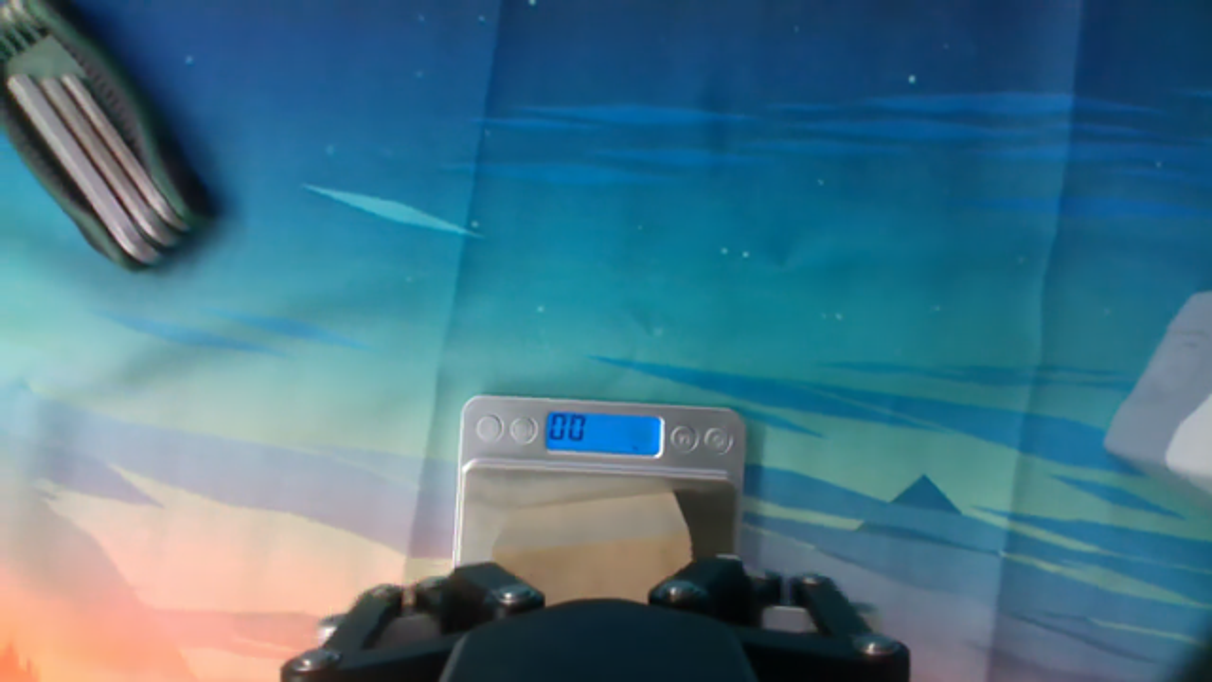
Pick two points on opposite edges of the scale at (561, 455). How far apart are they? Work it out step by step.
Physical size ≈ 10.3 cm
Edges: (459, 480), (740, 494)
Size in pixels = sqrt((740 - 459)^2 + (494 - 480)^2) = 281 px
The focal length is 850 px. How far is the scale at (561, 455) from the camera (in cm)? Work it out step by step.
Distance = focal length * physical size / size in pixels = 850 * 10.3 / 281 = 31.2 cm
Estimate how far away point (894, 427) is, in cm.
32.3
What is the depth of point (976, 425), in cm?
32.3
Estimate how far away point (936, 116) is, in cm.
32.3
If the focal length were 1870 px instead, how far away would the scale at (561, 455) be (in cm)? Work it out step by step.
Distance = focal length * physical size / size in pixels = 1870 * 10.3 / 281 = 68.5 cm
